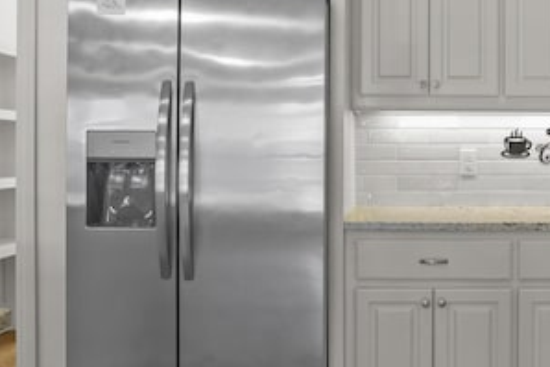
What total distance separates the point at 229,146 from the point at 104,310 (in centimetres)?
74

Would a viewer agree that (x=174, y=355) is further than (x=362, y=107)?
No

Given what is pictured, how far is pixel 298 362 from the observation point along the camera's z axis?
246 cm

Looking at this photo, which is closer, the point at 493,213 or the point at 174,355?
the point at 174,355

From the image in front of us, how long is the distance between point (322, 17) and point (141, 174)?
859 millimetres

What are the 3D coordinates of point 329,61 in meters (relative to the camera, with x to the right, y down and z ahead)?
(0.21, -0.46, 2.53)

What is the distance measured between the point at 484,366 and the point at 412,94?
1169 mm

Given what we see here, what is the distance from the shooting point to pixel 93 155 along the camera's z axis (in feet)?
8.29

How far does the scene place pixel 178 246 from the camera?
2.48 meters

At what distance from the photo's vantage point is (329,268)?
2.59m

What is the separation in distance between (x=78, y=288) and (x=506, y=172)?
198 centimetres

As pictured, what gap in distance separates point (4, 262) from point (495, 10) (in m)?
3.69

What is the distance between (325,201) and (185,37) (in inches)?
30.5

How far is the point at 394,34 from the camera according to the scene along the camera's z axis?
9.54 ft

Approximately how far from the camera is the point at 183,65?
2476 mm

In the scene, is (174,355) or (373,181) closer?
(174,355)

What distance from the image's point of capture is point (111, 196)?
2553 mm

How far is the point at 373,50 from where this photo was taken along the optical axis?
115 inches

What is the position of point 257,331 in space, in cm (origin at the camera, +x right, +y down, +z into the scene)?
(-6, 53, 248)

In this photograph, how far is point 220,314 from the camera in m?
2.49

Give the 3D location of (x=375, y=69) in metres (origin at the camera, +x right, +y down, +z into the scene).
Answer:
(0.44, -0.50, 2.93)
